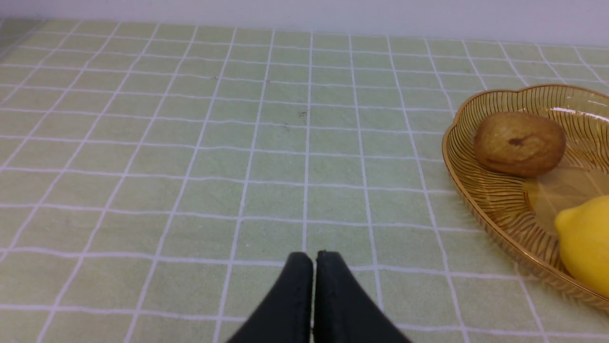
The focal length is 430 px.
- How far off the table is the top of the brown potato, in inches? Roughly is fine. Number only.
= 2
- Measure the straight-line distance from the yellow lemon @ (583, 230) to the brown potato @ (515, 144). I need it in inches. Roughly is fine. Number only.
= 3
